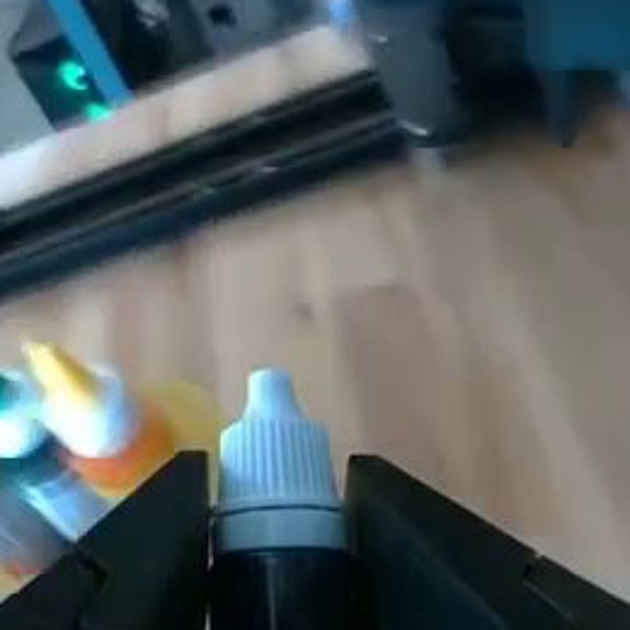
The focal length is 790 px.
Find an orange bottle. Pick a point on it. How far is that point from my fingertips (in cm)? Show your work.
Where the fingertips would meet: pixel (291, 496), depth: about 11.0 cm
Orange bottle: pixel (112, 432), depth: about 24.7 cm
Ahead = object depth - fingertip depth = 24.7 - 11.0 = 13.7 cm
Right of the fingertips: about -4.3 cm
Down from the fingertips: about 0.4 cm
Distance = sqrt(ahead^2 + right^2 + down^2) = sqrt(13.7^2 + (-4.3)^2 + 0.4^2) = 14.4 cm
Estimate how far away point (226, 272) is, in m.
0.423
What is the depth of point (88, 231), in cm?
47.7
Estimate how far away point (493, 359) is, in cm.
32.1
